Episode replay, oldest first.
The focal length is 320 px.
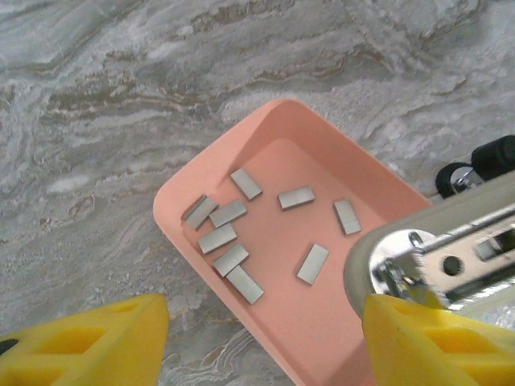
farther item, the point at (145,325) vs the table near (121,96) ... the table near (121,96)
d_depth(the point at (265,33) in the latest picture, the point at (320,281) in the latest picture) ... 10 cm
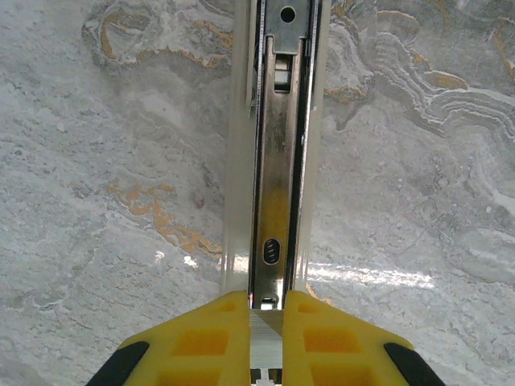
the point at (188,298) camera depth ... 14 cm
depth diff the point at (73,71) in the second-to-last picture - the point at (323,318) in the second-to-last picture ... 9 cm
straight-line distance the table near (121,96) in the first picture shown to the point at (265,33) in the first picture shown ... 15 cm
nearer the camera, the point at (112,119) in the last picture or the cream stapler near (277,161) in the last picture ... the cream stapler near (277,161) in the last picture
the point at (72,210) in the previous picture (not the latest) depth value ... 24 cm
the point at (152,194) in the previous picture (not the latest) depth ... 25 cm
